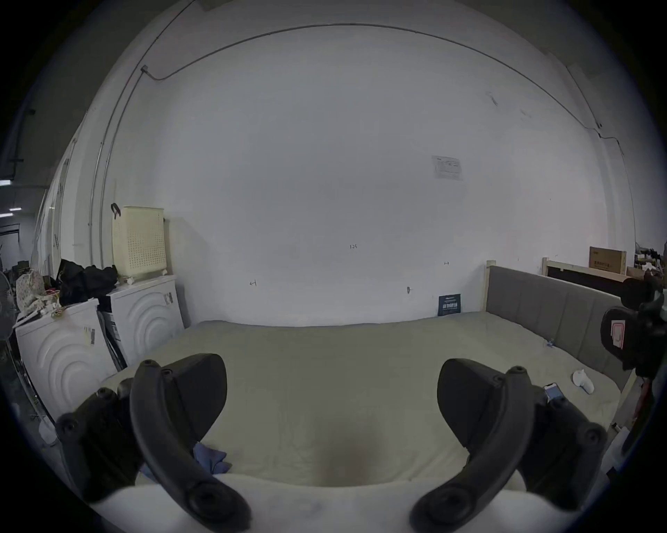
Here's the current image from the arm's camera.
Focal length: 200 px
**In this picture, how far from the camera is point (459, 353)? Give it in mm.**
689

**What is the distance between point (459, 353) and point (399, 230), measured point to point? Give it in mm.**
746

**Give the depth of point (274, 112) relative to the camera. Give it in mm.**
1038

